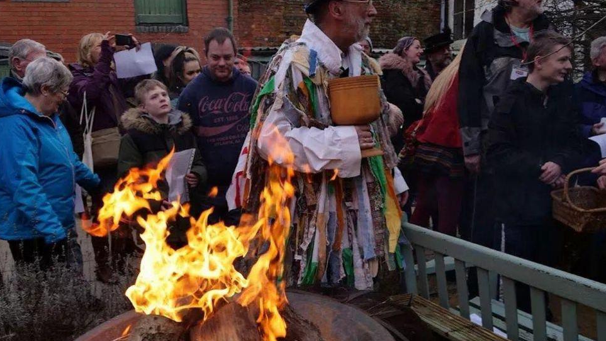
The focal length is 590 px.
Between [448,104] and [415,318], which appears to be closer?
[415,318]

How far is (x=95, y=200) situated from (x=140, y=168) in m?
0.97

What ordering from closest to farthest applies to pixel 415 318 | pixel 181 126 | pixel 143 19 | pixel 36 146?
pixel 415 318 → pixel 36 146 → pixel 181 126 → pixel 143 19

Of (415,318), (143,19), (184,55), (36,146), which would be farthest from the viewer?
(143,19)

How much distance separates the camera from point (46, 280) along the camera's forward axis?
3.56 meters

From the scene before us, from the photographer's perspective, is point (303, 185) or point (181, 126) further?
point (181, 126)

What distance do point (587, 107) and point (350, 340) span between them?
12.1ft

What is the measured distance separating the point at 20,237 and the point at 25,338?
0.70 meters

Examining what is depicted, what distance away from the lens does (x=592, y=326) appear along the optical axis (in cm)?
426

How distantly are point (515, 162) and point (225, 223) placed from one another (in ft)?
6.98

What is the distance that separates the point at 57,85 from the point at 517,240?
3124 mm

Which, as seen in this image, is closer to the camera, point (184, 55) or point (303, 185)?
point (303, 185)

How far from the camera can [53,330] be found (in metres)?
3.28

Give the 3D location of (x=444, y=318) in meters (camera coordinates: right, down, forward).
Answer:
(0.67, 0.70, 2.84)

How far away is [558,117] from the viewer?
13.0 feet

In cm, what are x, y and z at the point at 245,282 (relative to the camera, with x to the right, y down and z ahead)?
(-22, 42, 224)

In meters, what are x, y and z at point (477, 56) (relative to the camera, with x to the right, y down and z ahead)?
(1.29, -0.84, 4.38)

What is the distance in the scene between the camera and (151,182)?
4136 mm

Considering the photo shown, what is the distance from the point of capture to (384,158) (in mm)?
3025

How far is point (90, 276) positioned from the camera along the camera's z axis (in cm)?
471

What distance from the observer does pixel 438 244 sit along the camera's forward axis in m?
2.96

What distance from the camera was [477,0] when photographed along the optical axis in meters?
10.1

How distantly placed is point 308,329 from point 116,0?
35.5 ft
